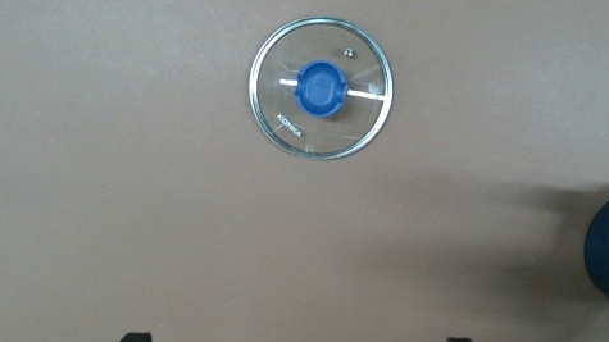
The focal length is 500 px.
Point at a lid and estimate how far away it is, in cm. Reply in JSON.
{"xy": [319, 76], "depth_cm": 54.9}
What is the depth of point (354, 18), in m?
0.59
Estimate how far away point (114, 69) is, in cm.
59.5
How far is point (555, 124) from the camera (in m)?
0.62
